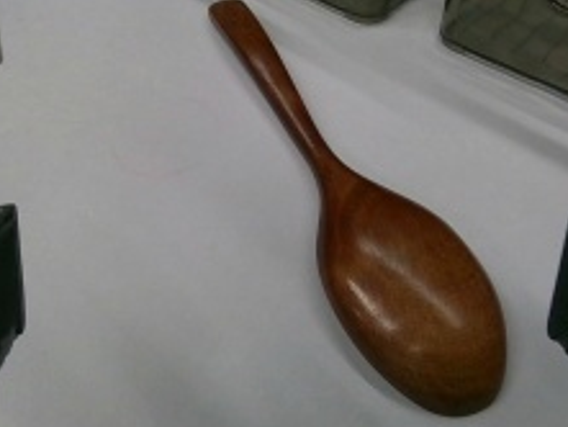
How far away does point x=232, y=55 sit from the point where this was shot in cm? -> 22.0
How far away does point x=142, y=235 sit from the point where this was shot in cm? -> 17.1
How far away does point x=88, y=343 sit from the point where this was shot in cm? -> 15.0
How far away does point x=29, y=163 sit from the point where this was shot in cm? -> 18.9
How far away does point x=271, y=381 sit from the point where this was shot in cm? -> 14.4
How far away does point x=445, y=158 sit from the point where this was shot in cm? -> 18.6
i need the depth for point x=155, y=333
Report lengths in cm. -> 15.2
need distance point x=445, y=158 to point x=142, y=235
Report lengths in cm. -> 10.0
